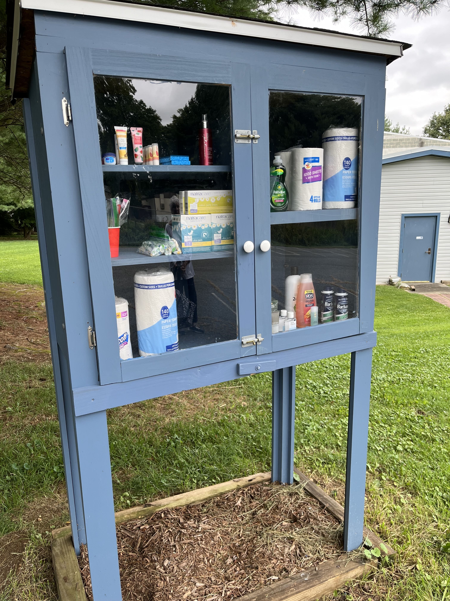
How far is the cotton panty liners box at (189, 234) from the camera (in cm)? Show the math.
Endpoints: (172, 234), (212, 234)
Physical size ~ 14.9 cm
Size in pixels = 212 - 172 = 40 px
Focal length ~ 430 px
Depth = focal length * physical size / size in pixels = 430 * 14.9 / 40 = 160.2 cm
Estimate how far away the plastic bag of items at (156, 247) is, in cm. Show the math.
Endpoints: (137, 252), (180, 248)
Physical size ~ 15.9 cm
Size in pixels = sqrt((180 - 137)**2 + (252 - 248)**2) = 43 px
Depth = focal length * physical size / size in pixels = 430 * 15.9 / 43 = 159.0 cm
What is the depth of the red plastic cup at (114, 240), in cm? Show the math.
Endpoints: (113, 227), (115, 257)
Physical size ~ 10.1 cm
Size in pixels = sqrt((115 - 113)**2 + (257 - 227)**2) = 30 px
Depth = focal length * physical size / size in pixels = 430 * 10.1 / 30 = 144.8 cm
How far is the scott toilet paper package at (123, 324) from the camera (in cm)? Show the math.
Endpoints: (121, 297), (126, 359)
Physical size ~ 21.5 cm
Size in pixels = sqrt((126 - 121)**2 + (359 - 297)**2) = 62 px
Depth = focal length * physical size / size in pixels = 430 * 21.5 / 62 = 149.1 cm
